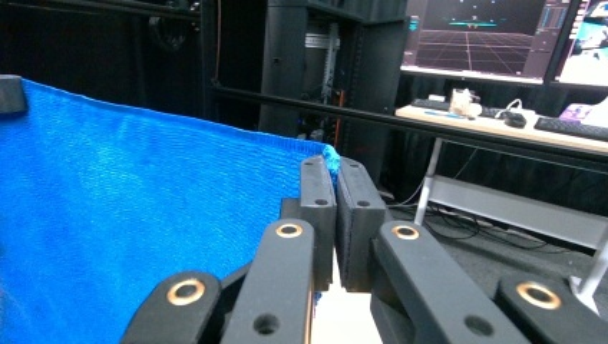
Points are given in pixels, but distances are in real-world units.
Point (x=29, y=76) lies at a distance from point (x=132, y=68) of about 1.1 ft.
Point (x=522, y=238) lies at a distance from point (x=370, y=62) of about 4.5 ft.
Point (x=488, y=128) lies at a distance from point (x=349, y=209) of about 3.8 ft.
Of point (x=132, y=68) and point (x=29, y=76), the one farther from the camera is point (x=132, y=68).
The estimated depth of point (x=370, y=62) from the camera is 5.9 ft.
